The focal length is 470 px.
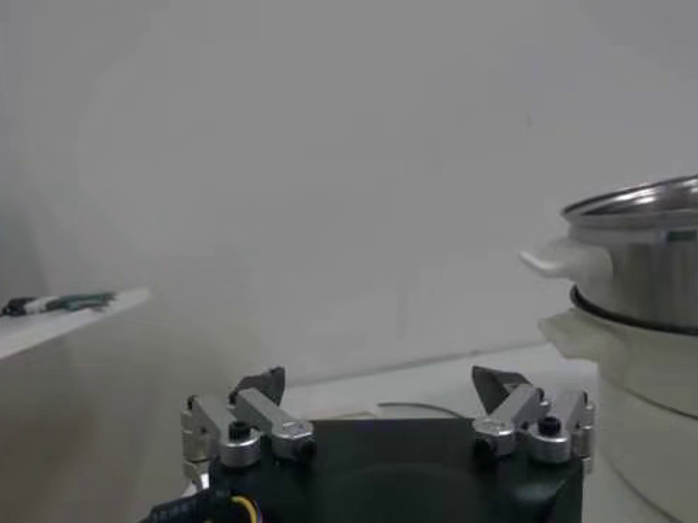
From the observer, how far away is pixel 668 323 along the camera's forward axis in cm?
27.2

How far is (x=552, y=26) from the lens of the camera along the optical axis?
639mm

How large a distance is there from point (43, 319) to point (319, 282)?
360 millimetres

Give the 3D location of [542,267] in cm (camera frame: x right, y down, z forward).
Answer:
(13.4, 0.4, 32.1)

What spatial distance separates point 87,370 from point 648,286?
81.3cm

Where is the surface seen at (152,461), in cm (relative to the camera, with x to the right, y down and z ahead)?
(-33.5, 34.1, 79.4)

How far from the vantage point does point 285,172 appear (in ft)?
2.313

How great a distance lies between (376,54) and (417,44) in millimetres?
60

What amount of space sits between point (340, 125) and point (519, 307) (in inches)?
15.04

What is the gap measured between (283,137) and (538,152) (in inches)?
14.61

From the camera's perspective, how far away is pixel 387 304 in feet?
2.363

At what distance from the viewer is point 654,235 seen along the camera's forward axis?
26.5 centimetres

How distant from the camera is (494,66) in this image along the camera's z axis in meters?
0.655

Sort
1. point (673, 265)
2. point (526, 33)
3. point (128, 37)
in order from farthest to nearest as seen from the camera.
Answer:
point (128, 37)
point (526, 33)
point (673, 265)

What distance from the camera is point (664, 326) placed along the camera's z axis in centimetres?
27.5

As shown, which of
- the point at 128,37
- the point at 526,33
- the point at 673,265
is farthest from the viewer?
the point at 128,37

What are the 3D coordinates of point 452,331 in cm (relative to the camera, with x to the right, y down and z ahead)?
(16.0, 10.8, 71.8)

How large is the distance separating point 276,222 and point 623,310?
1.691ft

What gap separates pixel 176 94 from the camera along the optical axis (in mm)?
704

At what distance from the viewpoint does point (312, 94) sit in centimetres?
68.5

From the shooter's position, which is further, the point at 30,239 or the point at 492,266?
the point at 30,239

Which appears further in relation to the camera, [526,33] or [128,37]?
[128,37]
